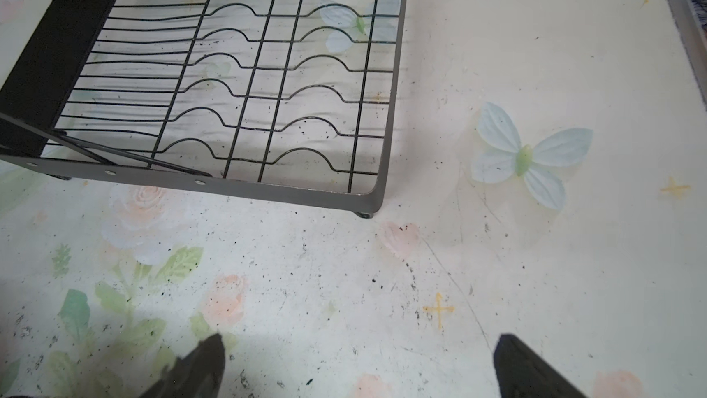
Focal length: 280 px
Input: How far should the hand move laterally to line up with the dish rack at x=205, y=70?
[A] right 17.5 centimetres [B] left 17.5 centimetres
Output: B
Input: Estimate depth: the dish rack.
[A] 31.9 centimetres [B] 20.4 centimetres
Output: A
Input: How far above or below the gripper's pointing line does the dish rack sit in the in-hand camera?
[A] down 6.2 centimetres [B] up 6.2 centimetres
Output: B
